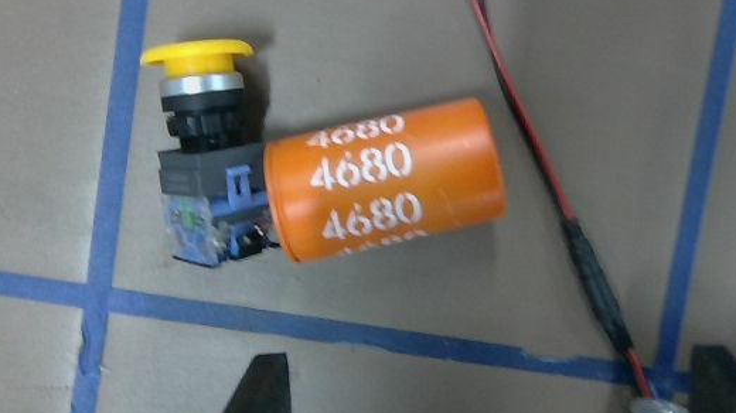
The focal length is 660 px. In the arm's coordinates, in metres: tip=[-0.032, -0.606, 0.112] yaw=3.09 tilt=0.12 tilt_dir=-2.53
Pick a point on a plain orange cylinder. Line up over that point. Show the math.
Plain orange cylinder: pixel (387, 180)
Going straight down, the gripper lands at: (439, 255)
Offset right in the image ≈ -0.021 m
Offset up in the image ≈ 0.038 m
Image right, in the arm's axes = (cos(yaw), sin(yaw)) = (cos(3.09), sin(3.09)) = (-0.999, 0.052)
Image up, in the arm's axes = (-sin(yaw), cos(yaw)) = (-0.052, -0.999)
Move = offset right × image right + offset up × image up = -0.021 × (-0.999, 0.052) + 0.038 × (-0.052, -0.999) = (0.019, -0.039) m
Target = tip + move = (-0.032, -0.606) + (0.019, -0.039) = (-0.013, -0.645) m
Length of the move = √(0.019² + (-0.039)²) = 0.043 m
Already lined up (within 0.02 m)? 0.043 ≥ 0.02, so no
